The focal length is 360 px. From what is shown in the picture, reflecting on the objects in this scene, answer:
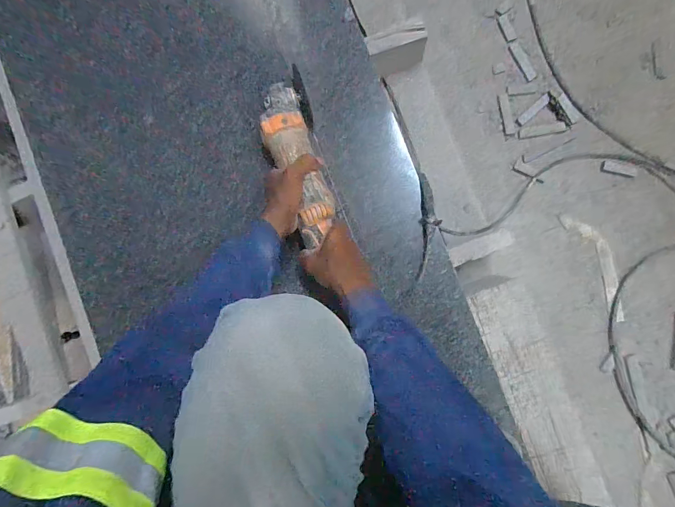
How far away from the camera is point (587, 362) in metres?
0.714

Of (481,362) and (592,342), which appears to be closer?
(481,362)

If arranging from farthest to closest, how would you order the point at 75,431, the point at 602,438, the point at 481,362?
the point at 602,438, the point at 481,362, the point at 75,431

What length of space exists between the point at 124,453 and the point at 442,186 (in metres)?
0.674

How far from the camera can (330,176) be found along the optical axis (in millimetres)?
619

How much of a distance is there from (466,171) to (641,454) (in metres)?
0.644

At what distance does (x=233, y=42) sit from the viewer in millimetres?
626

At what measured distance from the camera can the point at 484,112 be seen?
73.7cm

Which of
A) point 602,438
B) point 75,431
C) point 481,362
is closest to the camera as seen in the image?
point 75,431

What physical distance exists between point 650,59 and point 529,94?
0.781 ft

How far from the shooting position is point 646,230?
2.324ft

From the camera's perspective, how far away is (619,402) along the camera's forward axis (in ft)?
2.315

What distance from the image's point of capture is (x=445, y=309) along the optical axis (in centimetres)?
60.2

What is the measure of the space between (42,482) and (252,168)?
512mm

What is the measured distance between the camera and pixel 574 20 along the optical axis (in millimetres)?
724

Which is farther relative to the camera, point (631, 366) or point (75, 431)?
point (631, 366)

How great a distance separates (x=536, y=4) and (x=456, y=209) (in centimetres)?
43.2

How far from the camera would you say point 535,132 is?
72.7cm

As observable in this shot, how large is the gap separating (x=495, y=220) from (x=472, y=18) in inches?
16.29

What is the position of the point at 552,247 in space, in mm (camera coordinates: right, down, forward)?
(430, -11, 724)

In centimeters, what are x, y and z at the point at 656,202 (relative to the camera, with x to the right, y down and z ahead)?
(62.1, -9.9, 70.6)

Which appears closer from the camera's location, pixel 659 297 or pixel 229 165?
pixel 229 165

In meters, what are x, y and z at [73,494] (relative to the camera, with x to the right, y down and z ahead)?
(-0.144, 0.131, 0.198)
